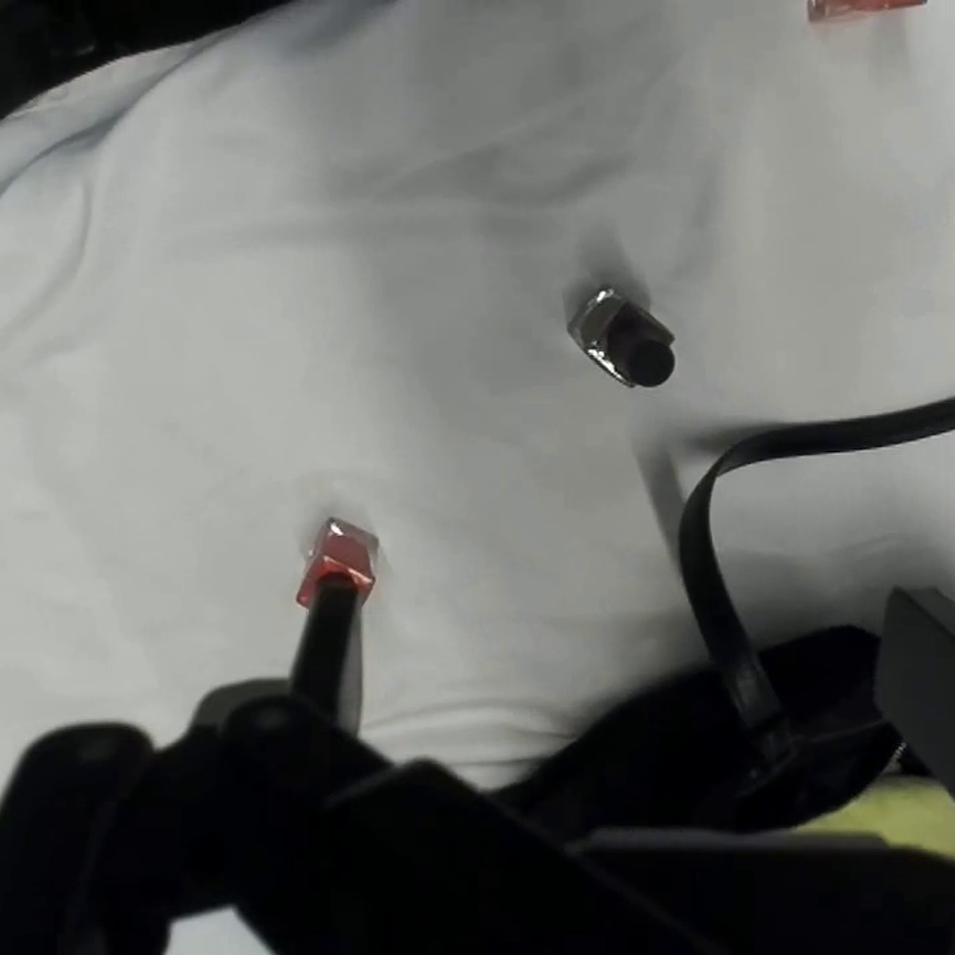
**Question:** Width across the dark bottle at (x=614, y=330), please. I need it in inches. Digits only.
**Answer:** 1.2

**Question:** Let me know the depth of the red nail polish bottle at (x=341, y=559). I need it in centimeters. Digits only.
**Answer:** 44.5

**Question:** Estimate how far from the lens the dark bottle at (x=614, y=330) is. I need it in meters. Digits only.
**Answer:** 0.382

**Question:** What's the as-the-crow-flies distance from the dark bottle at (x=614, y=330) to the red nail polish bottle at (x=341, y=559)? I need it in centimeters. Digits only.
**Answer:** 16.1

